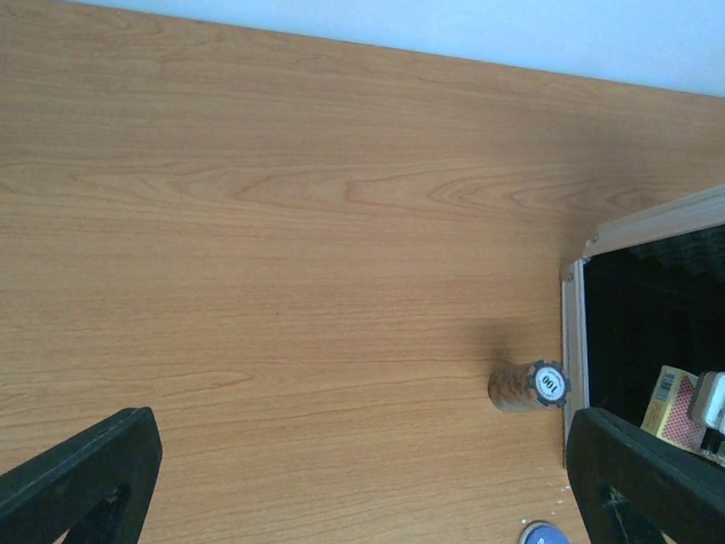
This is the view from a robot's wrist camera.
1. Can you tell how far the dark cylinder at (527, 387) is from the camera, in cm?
36.0 cm, roughly.
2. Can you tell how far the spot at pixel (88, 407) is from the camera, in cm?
32.6 cm, roughly.
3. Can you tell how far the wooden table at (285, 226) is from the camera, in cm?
42.0 cm, roughly.
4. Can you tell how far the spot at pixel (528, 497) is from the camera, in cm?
39.4 cm, roughly.
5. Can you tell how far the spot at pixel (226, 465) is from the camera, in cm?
33.8 cm, roughly.
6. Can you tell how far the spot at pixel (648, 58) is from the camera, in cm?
60.5 cm, roughly.
